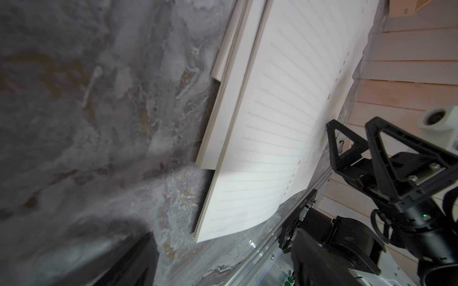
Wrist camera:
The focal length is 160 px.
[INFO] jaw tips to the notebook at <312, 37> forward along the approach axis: 8 cm
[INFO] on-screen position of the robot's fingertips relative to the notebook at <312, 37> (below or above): below
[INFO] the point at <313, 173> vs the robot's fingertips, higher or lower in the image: higher
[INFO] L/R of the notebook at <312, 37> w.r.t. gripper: right
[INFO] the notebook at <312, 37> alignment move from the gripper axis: 7 cm right and 10 cm up
